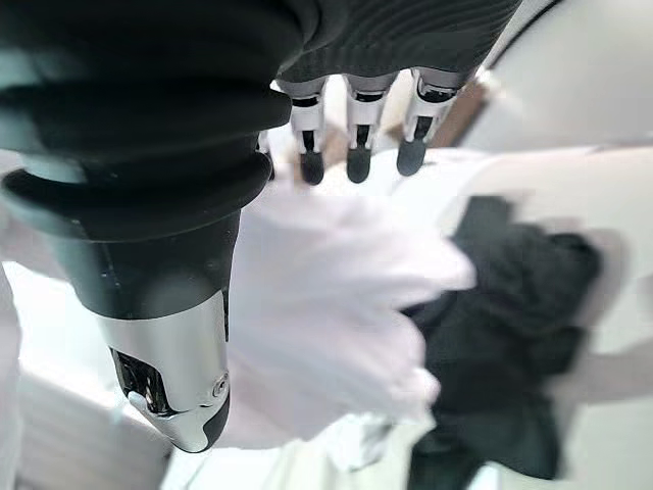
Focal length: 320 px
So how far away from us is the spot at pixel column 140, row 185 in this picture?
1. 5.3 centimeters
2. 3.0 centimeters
1
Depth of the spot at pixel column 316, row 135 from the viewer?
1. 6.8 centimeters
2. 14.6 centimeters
2
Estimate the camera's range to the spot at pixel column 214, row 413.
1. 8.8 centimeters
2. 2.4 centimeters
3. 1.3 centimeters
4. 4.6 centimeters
1
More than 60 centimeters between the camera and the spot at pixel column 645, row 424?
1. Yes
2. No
2
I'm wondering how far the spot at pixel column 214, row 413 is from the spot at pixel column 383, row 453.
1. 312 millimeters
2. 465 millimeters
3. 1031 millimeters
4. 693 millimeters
2
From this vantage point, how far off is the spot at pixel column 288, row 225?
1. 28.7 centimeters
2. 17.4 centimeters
2
